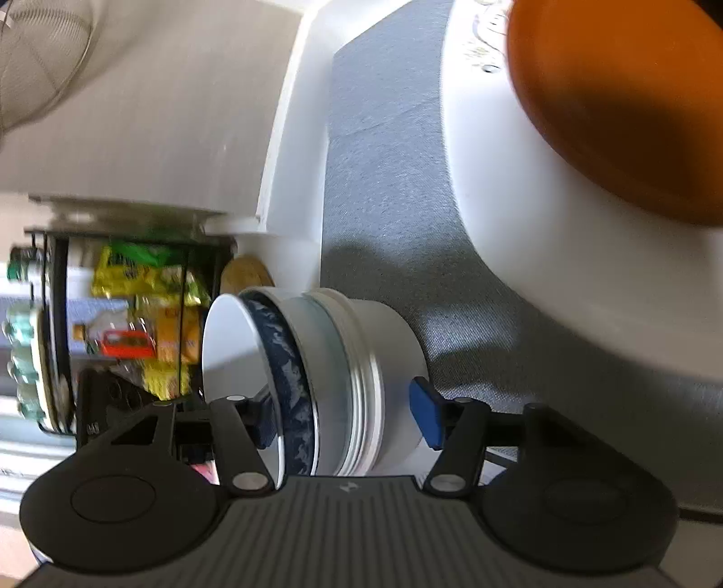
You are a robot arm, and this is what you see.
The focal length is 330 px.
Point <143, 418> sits 75 millimeters from the camera.
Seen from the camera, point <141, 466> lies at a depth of 54 millimeters.
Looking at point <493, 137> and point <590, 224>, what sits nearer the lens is point <590, 224>.
